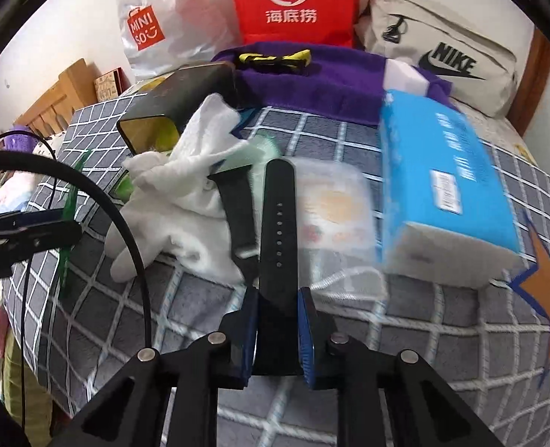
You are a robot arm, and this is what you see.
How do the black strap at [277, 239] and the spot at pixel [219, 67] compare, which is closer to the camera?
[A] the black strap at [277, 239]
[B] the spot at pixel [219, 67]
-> [A]
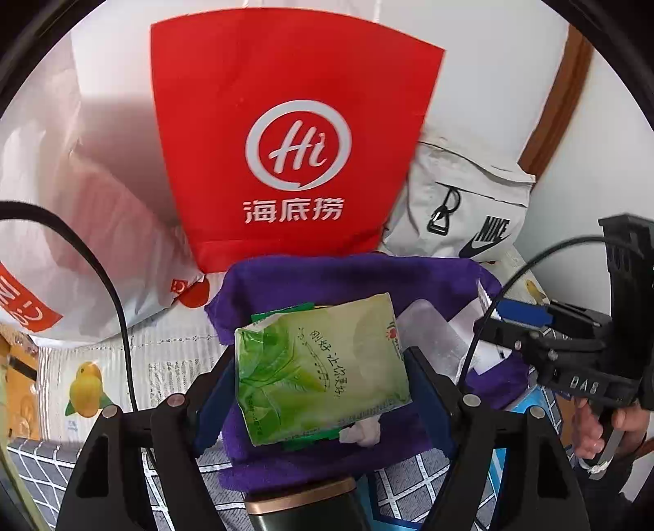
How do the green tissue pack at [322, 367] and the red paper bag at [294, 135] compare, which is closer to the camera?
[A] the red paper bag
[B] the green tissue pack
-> [B]
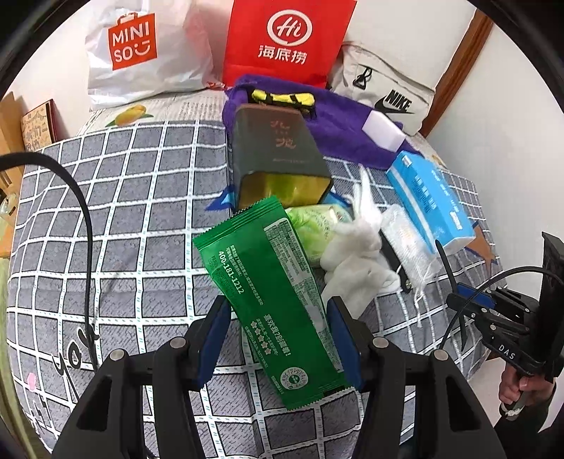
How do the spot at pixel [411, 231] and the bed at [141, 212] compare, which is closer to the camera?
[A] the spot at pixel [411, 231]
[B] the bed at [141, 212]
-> [B]
